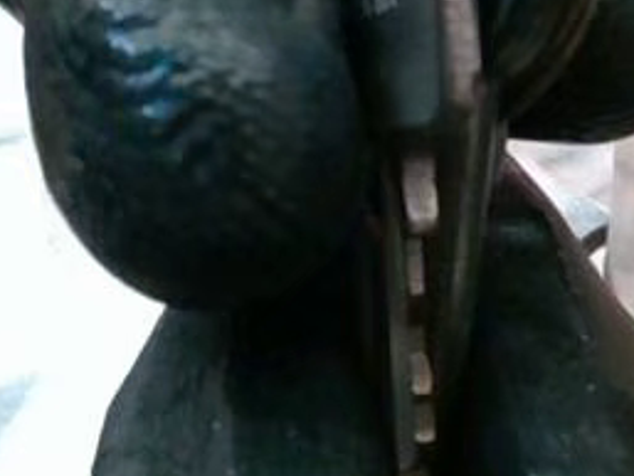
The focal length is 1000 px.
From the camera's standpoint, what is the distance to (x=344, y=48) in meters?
0.059

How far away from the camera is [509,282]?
67mm

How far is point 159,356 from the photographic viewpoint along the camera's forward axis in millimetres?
67

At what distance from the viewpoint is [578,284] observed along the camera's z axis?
6.8 centimetres

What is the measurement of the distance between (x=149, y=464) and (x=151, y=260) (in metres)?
0.013

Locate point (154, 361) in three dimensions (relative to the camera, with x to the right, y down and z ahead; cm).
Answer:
(-1.1, 0.8, 6.7)

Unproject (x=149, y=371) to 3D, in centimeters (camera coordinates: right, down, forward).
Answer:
(-1.1, 0.9, 6.7)

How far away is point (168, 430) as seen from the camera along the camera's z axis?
63 mm

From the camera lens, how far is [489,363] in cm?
6.4

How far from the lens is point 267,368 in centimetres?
6.2

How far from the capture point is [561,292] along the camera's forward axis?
0.067m

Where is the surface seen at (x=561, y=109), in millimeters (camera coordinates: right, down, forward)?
(16, -9, 66)

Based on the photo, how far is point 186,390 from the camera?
63mm
